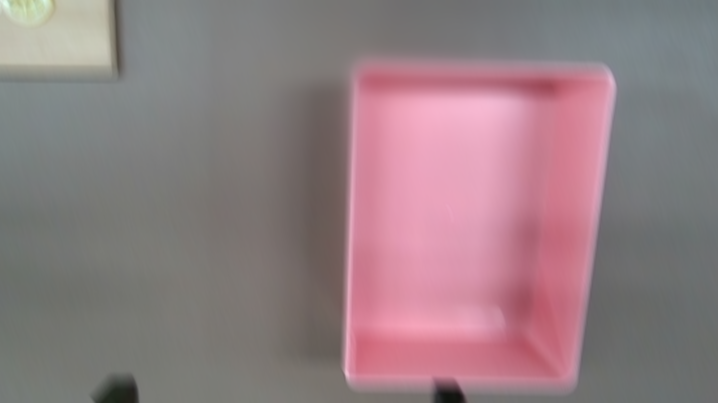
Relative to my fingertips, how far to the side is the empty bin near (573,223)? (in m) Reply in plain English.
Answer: Estimate: 0.271 m right.
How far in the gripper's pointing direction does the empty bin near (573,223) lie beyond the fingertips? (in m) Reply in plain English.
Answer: About 0.350 m.
